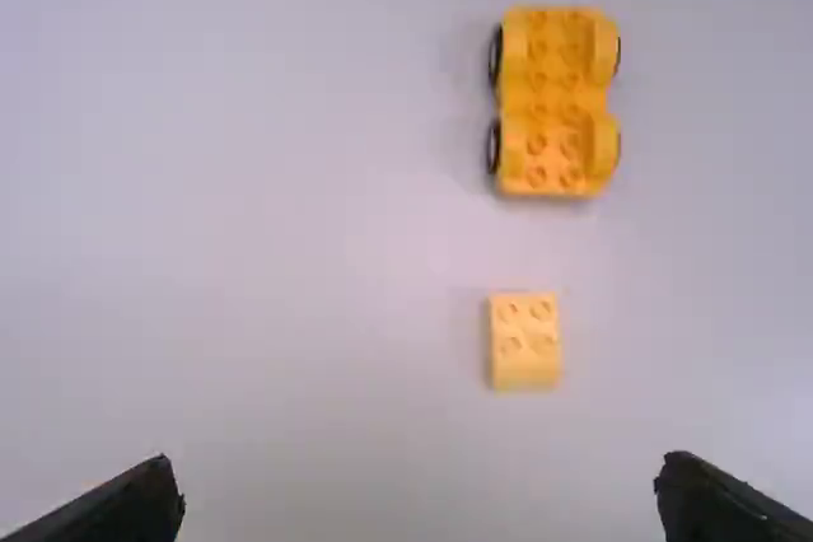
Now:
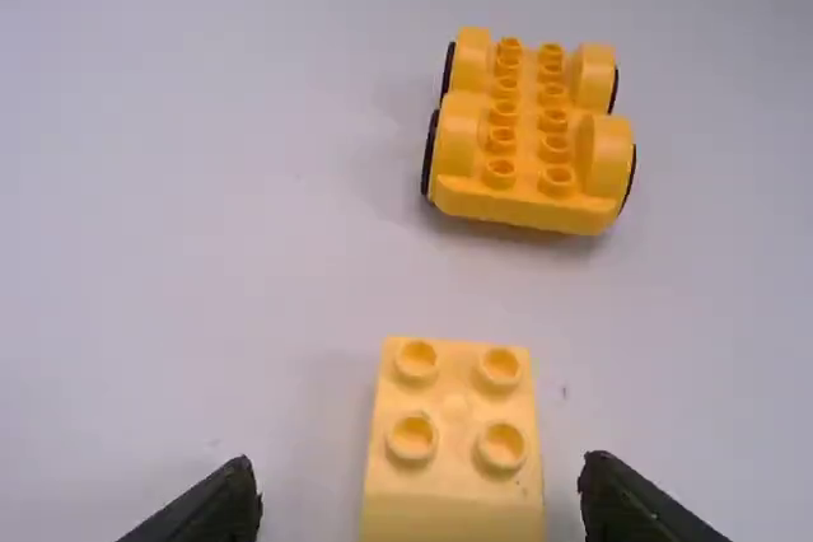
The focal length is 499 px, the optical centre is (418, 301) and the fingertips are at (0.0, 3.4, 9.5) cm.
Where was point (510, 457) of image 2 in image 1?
[550, 350]
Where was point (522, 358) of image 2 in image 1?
[551, 302]
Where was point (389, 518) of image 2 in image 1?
[506, 371]
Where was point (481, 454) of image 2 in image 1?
[537, 346]
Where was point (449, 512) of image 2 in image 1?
[529, 369]
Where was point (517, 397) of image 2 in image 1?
[550, 321]
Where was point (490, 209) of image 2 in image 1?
[532, 193]
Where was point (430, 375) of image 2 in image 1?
[514, 316]
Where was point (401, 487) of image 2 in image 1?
[508, 362]
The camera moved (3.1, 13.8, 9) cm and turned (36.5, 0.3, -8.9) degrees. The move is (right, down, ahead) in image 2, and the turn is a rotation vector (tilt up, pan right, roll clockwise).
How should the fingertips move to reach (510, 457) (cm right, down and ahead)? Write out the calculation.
In image 1: (550, 350)
Lens distortion: small
Corrected for the turn = (550, 350) rotated by (-36.5, -0.3, 8.9) degrees = (550, 782)
Shift in y = 782 − 457 = 325 px
Pixels from centre = 782 − 301 = 481 px
Depth = (focal length × move down − pixels from centre × move ahead) / shift = (499 × 13.8 − 481 × 9) / 325 = (6886.2 − 4329) / 325 = 2557.2 / 325 = 7.9 cm
Right of the camera = (x − centre x) × depth / focal length = (510 − 418) × 7.9 / 499 = 1.5 cm
Down from the camera = (y − centre y) × depth / focal length = (457 − 301) × 7.9 / 499 = 2.5 cm
From the fingertips = (right, down, depth) − fingertips = (1.5, 2.5, 7.9) − (0.0, 3.4, 9.5) = (1.5, -0.9, -1.6) cm
Would the fingertips close on that exact spot? maybe
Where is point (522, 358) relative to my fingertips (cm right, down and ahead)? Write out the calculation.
In image 1: (551, 302)
Lens distortion: small
Corrected for the turn = (551, 302) rotated by (-36.5, -0.3, 8.9) degrees = (551, 700)
Shift in y = 700 − 358 = 342 px
Pixels from centre = 700 − 301 = 399 px
Depth = (focal length × move down − pixels from centre × move ahead) / shift = (499 × 13.8 − 399 × 9) / 342 = (6886.2 − 3591) / 342 = 3295.2 / 342 = 9.6 cm
Right of the camera = (x − centre x) × depth / focal length = (522 − 418) × 9.6 / 499 = 2.0 cm
Down from the camera = (y − centre y) × depth / focal length = (358 − 301) × 9.6 / 499 = 1.1 cm
From the fingertips = (right, down, depth) − fingertips = (2.0, 1.1, 9.6) − (0.0, 3.4, 9.5) = (2.0, -2.3, 0.1) cm
Would the fingertips close on that exact spot? no
